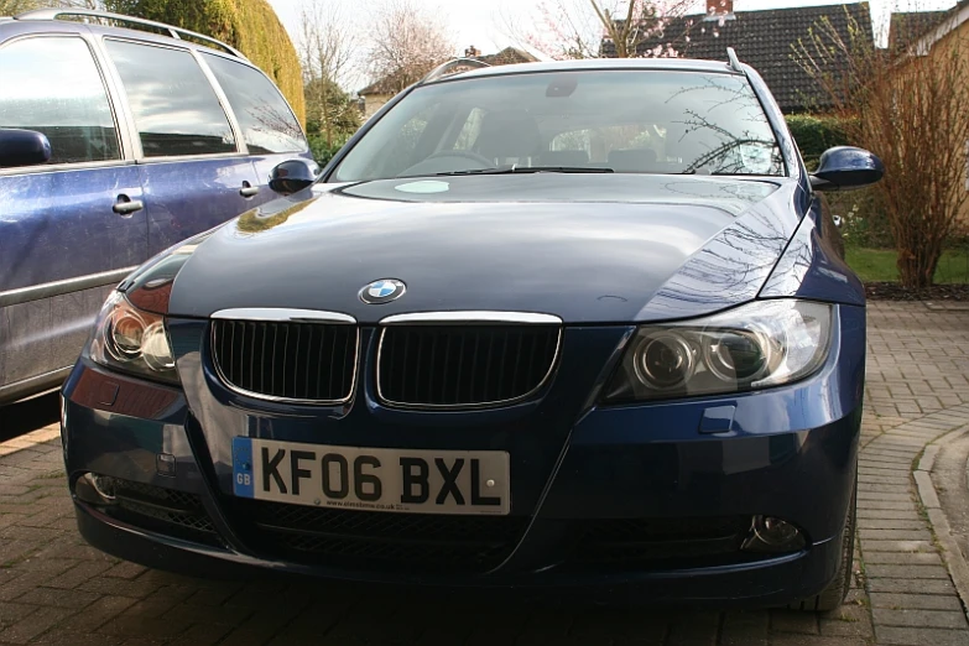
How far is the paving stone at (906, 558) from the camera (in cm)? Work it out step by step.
Edge pixels: (863, 559), (941, 559)
True size ≈ 24.2 cm
Apparent size = 941 - 863 = 78 px
Focal length ≈ 1070 px
Depth = focal length * true size / apparent size = 1070 * 24.2 / 78 = 332.0 cm
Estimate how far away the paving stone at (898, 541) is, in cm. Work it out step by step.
Edge pixels: (859, 535), (931, 541)
True size ≈ 24.3 cm
Apparent size = sqrt((931 - 859)^2 + (541 - 535)^2) = 72 px
Depth = focal length * true size / apparent size = 1070 * 24.3 / 72 = 361.1 cm
